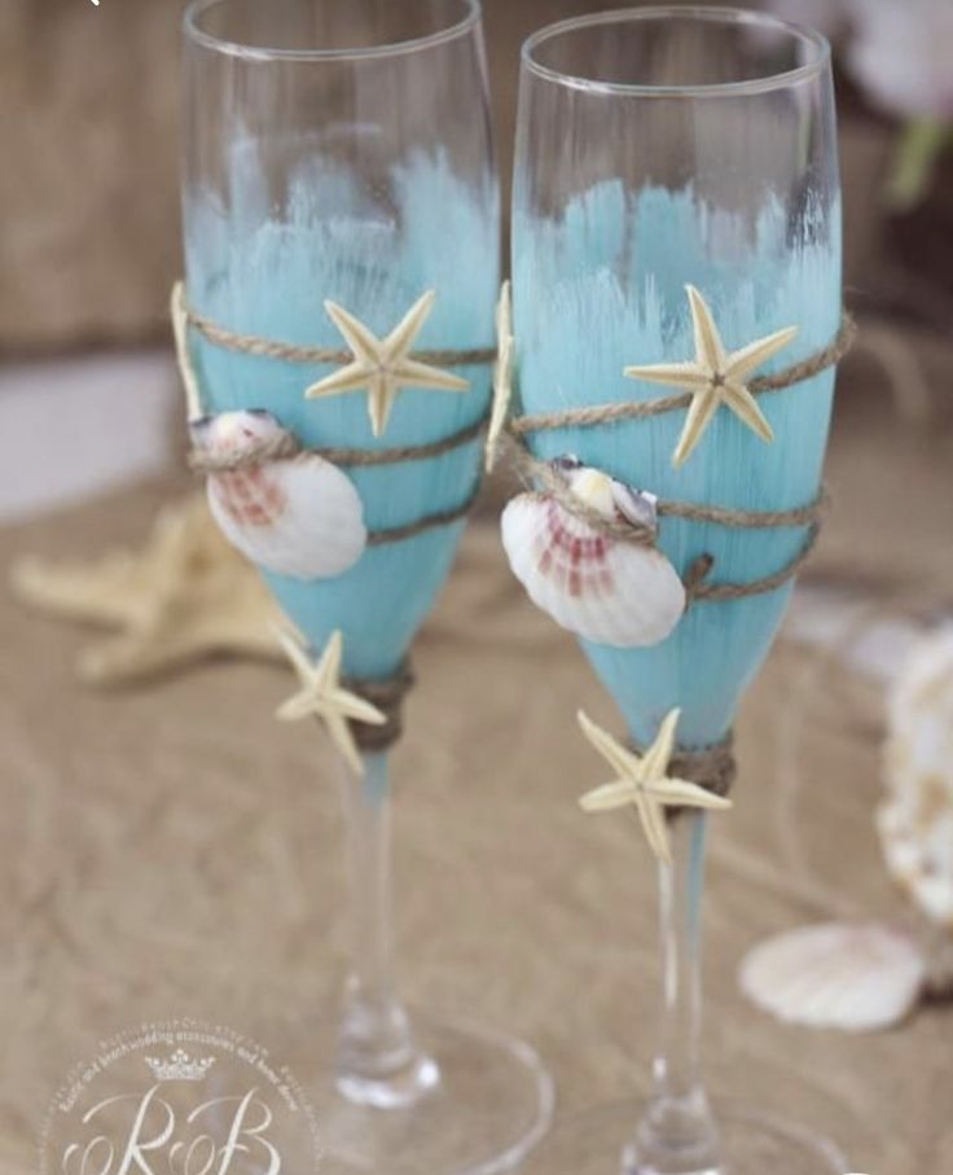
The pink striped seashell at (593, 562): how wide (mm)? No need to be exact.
31
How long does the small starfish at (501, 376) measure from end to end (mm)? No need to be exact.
31
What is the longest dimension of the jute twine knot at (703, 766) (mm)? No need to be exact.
18
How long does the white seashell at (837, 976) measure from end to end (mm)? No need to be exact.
36
